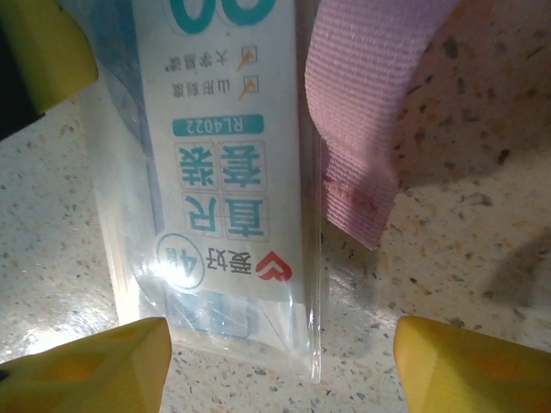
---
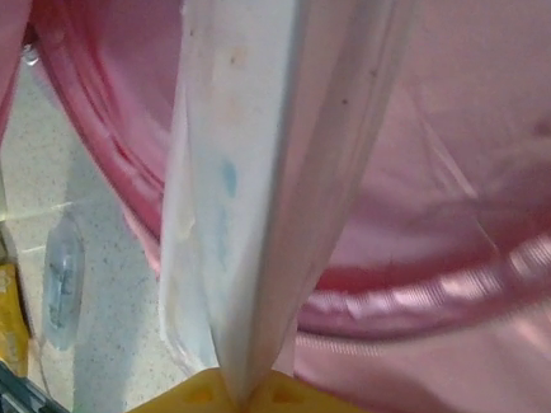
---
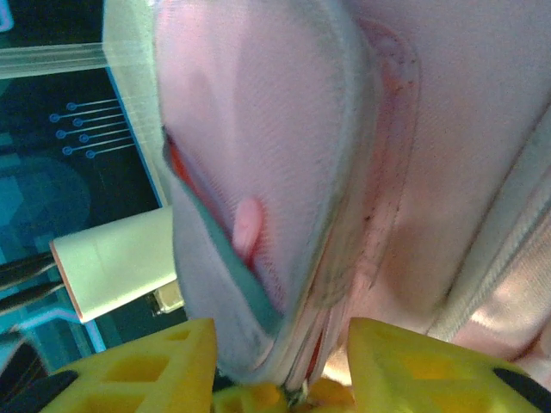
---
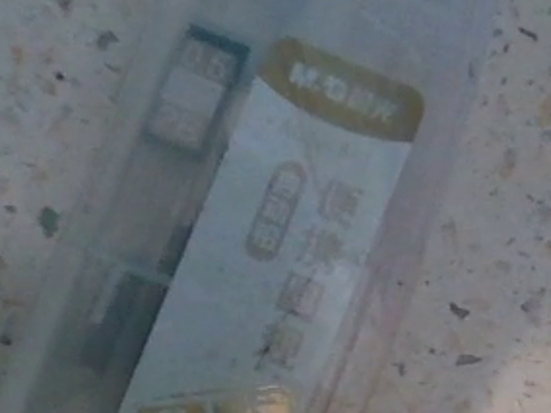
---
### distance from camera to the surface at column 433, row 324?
118mm.

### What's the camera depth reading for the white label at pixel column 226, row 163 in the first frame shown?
101mm.

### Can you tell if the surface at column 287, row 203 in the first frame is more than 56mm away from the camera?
Yep.

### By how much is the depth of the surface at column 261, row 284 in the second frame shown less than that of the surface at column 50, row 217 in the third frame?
588mm.

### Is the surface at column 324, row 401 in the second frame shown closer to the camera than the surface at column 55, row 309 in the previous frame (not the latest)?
Yep.

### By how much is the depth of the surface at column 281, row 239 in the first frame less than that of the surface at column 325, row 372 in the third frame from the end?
63mm.

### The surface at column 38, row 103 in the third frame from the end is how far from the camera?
414mm.

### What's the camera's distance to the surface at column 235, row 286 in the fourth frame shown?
114mm.

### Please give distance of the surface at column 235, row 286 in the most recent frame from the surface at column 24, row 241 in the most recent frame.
32mm.

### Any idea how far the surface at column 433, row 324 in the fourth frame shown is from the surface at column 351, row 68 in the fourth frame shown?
41mm.

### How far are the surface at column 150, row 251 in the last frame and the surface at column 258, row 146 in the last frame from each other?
23mm.

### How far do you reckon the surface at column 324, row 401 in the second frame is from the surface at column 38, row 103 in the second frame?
415mm.

